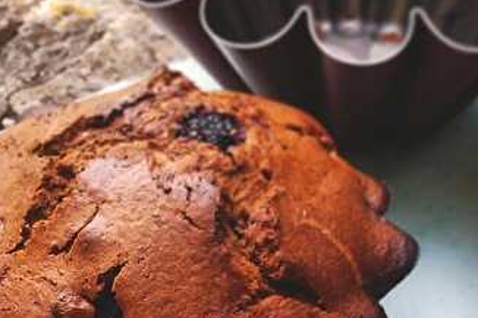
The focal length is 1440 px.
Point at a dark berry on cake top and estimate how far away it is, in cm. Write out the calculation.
Position in the image: (211, 128)
Edge pixels: (181, 122), (242, 134)
Size in pixels = sqrt((242 - 181)**2 + (134 - 122)**2) = 62 px
True size ~ 1.9 cm
Depth = focal length * true size / size in pixels = 1440 * 1.9 / 62 = 44.1 cm
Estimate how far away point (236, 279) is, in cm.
40.8
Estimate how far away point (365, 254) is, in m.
0.432
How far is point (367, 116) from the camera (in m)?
0.500
